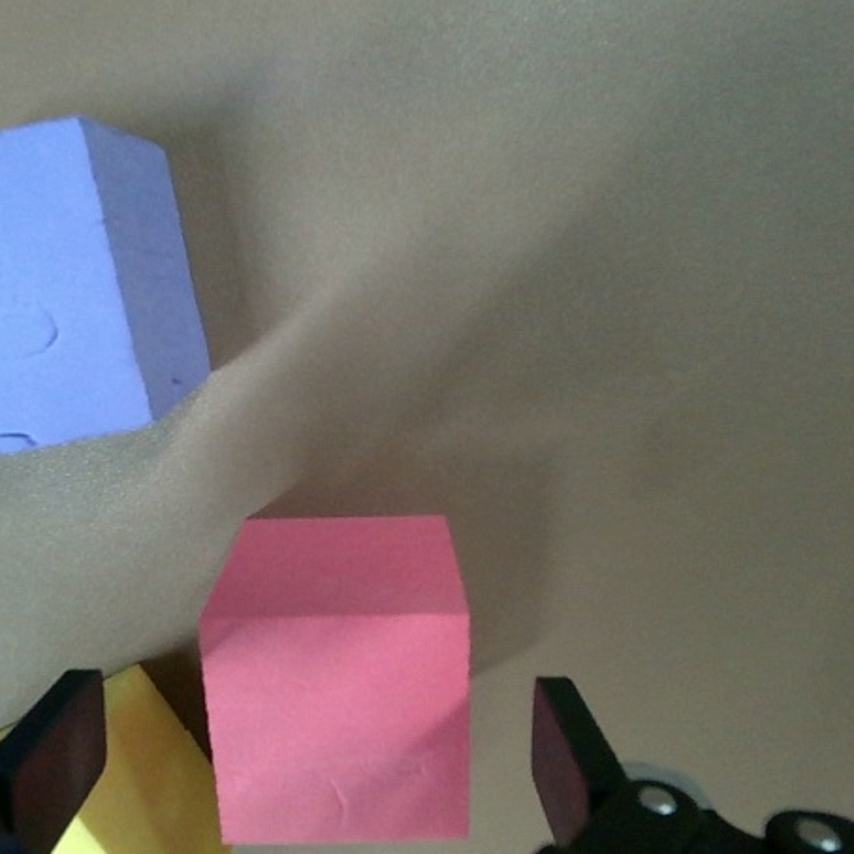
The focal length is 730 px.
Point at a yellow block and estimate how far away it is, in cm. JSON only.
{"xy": [147, 826], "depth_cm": 19.7}
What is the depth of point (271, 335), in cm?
20.1
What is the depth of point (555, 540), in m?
0.22
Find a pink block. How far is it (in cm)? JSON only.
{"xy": [335, 617], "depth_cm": 16.0}
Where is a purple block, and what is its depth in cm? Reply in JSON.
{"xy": [2, 271], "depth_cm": 14.0}
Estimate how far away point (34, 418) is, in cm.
14.7
